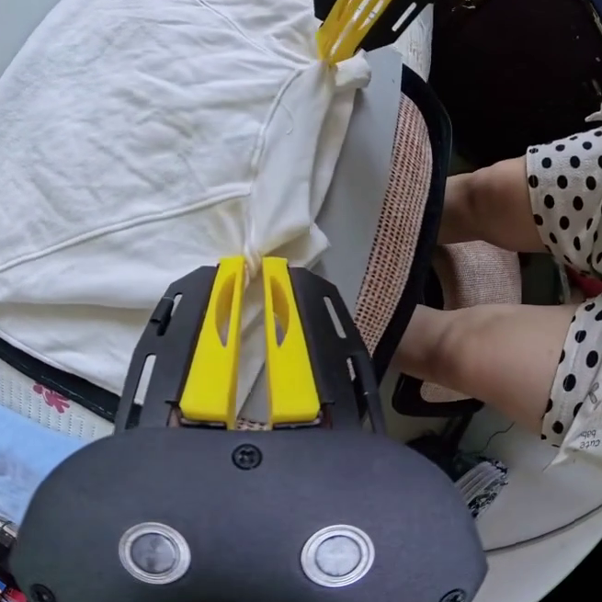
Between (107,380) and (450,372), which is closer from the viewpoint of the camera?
(107,380)

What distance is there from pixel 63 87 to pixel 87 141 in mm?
109

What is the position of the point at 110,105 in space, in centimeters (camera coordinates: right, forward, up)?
(-23.5, 20.1, 24.1)

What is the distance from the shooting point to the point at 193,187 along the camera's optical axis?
0.268 meters

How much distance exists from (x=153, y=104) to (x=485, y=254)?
4.820ft

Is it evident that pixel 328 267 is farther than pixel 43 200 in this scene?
Yes

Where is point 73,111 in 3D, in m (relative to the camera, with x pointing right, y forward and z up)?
(-0.290, 0.182, 0.236)

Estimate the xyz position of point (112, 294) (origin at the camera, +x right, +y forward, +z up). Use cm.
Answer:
(-22.3, 25.6, 0.0)

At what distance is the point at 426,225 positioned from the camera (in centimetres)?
47.0

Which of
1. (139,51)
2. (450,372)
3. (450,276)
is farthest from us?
(450,276)

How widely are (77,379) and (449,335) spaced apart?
29.59 inches

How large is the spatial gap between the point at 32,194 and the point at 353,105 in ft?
1.549

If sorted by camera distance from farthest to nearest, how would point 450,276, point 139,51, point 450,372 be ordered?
1. point 450,276
2. point 450,372
3. point 139,51

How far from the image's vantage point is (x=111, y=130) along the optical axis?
0.699ft

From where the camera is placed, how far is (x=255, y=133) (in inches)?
10.75

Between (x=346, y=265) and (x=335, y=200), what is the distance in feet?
0.319

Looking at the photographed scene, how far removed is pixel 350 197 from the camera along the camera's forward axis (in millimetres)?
369

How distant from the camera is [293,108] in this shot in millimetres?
268

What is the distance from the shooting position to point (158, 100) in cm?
22.0

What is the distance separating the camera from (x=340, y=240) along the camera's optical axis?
14.84 inches

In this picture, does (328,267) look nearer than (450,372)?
Yes

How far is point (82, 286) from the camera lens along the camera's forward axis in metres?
0.238

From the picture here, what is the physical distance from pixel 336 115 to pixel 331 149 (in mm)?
55
